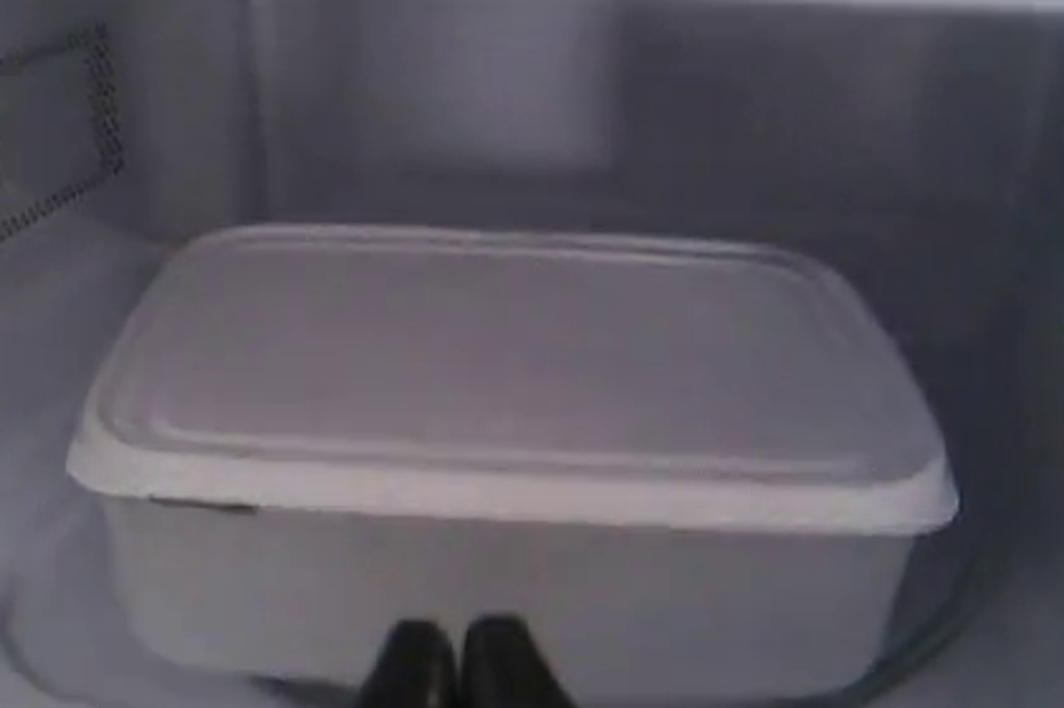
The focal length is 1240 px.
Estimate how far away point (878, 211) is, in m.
0.492
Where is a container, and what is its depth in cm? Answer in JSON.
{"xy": [506, 362], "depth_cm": 29.5}
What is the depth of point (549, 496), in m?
0.248
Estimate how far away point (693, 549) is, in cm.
26.6
